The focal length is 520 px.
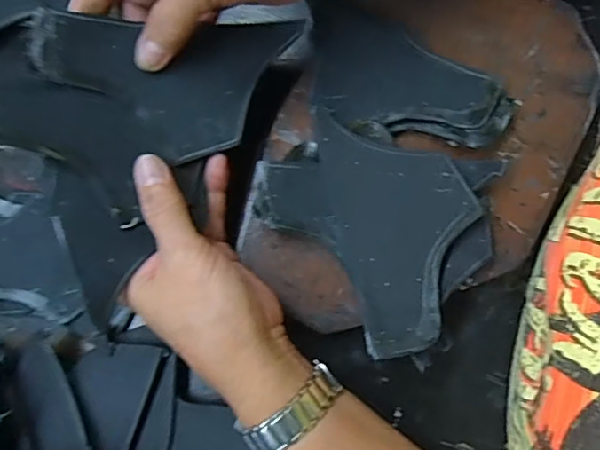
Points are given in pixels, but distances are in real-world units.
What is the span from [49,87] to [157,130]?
56 millimetres

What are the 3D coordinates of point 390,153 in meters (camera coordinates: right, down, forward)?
(0.054, -0.042, 0.307)

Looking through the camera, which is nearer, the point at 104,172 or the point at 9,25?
the point at 104,172

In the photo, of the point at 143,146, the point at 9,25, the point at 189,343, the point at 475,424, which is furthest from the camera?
the point at 9,25

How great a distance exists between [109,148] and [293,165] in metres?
0.102

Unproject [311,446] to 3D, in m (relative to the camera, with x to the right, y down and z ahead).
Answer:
(0.006, 0.107, 0.256)

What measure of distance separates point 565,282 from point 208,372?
17.7 cm

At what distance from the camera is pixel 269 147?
1.085 feet

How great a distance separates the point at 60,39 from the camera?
0.270 m

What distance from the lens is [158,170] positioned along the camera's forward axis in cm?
27.0

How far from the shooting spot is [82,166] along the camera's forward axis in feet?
0.876

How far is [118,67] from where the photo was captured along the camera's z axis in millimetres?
283

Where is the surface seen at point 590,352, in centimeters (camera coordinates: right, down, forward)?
(12.2, 5.4, 21.8)

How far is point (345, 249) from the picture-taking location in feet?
0.992

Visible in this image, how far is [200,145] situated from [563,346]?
0.209 m

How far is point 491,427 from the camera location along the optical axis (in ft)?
1.042

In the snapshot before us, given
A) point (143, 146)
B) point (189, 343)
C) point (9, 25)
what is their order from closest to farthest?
1. point (189, 343)
2. point (143, 146)
3. point (9, 25)

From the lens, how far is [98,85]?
0.911 feet

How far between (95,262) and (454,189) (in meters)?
0.197

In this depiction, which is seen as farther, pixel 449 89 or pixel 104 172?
pixel 449 89

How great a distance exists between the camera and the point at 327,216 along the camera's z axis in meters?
0.308

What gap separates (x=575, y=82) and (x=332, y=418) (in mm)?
253

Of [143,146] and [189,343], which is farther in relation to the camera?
[143,146]
